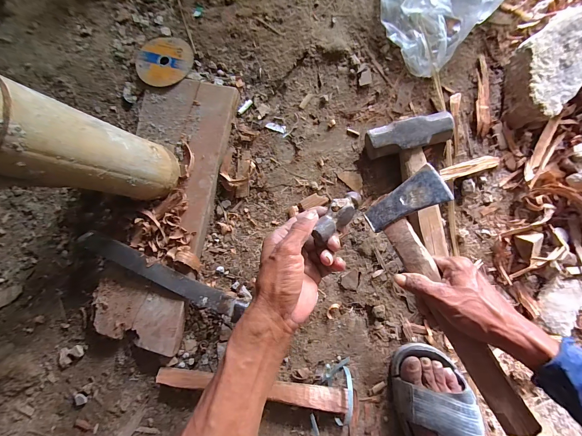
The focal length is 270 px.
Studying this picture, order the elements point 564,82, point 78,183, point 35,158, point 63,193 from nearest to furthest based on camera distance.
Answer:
point 35,158
point 78,183
point 564,82
point 63,193

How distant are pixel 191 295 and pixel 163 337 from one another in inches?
3.16

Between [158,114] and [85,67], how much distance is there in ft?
0.52

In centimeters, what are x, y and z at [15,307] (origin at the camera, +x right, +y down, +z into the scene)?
(-49.2, 15.9, 48.5)

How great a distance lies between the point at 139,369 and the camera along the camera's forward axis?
1.460 feet

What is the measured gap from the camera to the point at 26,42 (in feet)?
1.55

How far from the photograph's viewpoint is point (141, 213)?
41.1cm

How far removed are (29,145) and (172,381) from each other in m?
0.36

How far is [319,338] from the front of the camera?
426mm

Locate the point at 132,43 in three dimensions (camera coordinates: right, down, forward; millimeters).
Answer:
(-270, -298, 462)

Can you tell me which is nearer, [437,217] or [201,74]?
[437,217]

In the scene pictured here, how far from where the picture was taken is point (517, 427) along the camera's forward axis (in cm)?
28.3

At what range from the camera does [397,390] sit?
1.328ft

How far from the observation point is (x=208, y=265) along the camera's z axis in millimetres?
438

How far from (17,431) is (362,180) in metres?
0.74

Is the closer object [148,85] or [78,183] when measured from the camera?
[78,183]

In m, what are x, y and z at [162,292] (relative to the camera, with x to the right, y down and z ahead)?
(-0.198, 0.115, 0.416)

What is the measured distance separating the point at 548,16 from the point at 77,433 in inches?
40.11

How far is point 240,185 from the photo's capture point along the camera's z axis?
44.3 cm

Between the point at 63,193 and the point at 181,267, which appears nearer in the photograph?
the point at 181,267

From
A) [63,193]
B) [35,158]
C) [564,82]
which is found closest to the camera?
[35,158]

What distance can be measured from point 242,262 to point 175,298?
0.11 metres

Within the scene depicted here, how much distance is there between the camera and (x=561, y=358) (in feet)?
0.80
